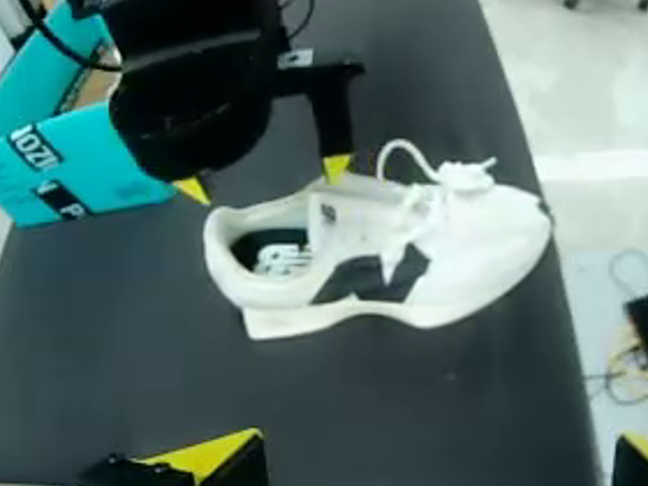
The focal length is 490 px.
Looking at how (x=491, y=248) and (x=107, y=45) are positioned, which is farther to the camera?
(x=107, y=45)

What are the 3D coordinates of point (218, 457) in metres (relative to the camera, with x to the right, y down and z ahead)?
(-0.024, 0.043, 0.093)

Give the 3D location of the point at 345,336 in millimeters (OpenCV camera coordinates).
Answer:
(18, 82, 423)

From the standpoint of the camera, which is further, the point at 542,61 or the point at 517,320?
the point at 542,61

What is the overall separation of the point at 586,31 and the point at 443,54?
156.8 cm

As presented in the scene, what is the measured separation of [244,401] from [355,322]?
4.81 inches

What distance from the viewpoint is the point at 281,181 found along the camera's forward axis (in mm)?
537

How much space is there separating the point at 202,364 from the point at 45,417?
0.696 ft

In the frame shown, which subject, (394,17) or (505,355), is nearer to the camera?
(505,355)

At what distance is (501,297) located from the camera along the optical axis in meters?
0.407

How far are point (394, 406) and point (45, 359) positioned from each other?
15.70 inches

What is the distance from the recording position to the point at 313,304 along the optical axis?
0.394 m

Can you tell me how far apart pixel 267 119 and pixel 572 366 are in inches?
12.52

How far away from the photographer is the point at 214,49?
192 mm

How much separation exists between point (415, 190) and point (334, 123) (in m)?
0.116

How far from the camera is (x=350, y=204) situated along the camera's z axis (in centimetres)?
36.3

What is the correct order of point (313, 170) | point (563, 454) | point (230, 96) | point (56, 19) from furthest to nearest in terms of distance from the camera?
point (56, 19), point (313, 170), point (563, 454), point (230, 96)

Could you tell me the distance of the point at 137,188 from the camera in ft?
1.768

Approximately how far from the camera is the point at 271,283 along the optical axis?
1.239ft

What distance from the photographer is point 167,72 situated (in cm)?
19.2

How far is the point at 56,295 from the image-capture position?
1.743ft

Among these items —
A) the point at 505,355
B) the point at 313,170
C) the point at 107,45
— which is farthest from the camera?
the point at 107,45

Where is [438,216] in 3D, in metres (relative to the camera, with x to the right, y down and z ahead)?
(0.089, -0.021, 0.373)
